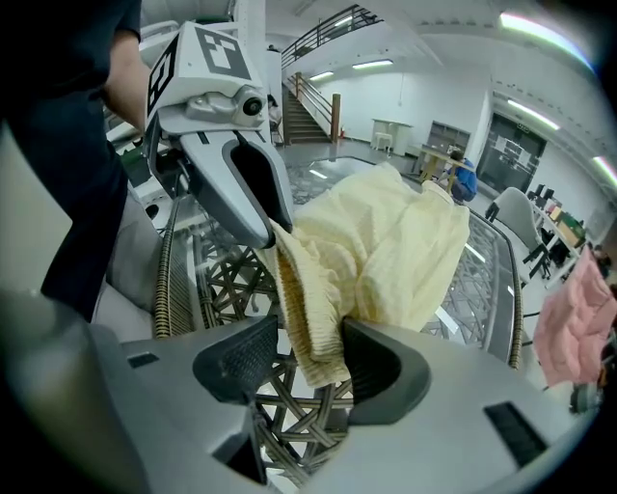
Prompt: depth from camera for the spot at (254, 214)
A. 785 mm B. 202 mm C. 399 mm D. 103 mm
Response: D

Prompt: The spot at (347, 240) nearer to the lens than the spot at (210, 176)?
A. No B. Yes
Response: A

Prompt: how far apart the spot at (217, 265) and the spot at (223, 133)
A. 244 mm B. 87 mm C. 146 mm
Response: C

